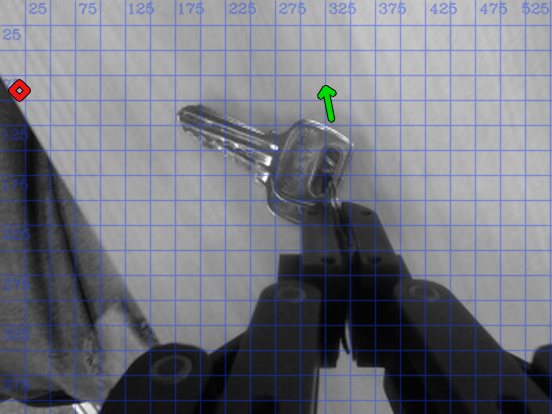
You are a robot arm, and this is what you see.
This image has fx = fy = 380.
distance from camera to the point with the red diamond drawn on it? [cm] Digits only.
12.7
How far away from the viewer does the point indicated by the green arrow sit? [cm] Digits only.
11.2
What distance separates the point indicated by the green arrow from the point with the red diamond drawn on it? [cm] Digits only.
9.9
